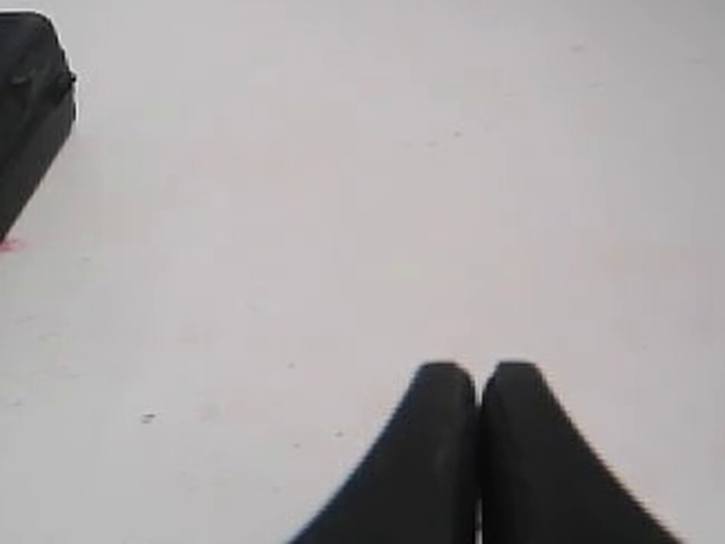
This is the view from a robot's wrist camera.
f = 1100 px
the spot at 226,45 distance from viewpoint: 59.1 cm
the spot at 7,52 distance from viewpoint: 47.1 cm
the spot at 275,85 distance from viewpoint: 55.2 cm
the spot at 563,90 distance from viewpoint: 53.1 cm
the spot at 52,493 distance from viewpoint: 35.4 cm
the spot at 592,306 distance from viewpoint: 40.4 cm
